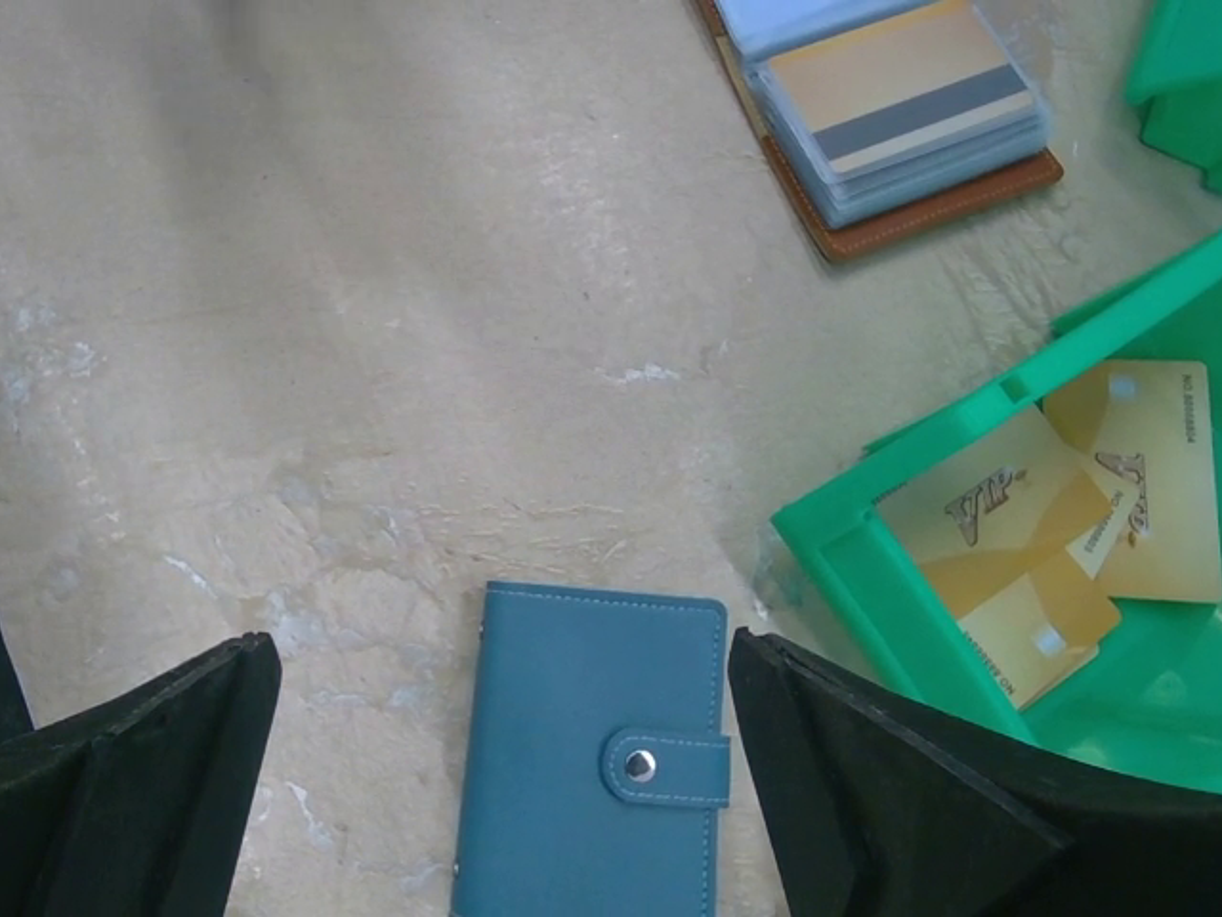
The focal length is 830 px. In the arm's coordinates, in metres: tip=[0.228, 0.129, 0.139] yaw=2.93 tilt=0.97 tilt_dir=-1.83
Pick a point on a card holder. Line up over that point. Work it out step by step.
Card holder: at (598, 749)
Where the gripper would land: (484, 608)
Gap right in the picture: about 0.035 m
Gap up in the picture: about -0.043 m
Picture right, in the arm's axes = (cos(yaw), sin(yaw)) = (cos(2.93), sin(2.93)) = (-0.978, 0.210)
Picture up, in the arm's axes = (-sin(yaw), cos(yaw)) = (-0.210, -0.978)
Move = gap right * picture right + gap up * picture up = 0.035 * (-0.978, 0.210) + (-0.043) * (-0.210, -0.978) = (-0.025, 0.049) m
Goal = tip + move = (0.228, 0.129) + (-0.025, 0.049) = (0.203, 0.178) m
Length of the move = sqrt((-0.025)^2 + 0.049^2) = 0.055 m
Already lined up (within 0.02 m)? 0.055 >= 0.02, so no
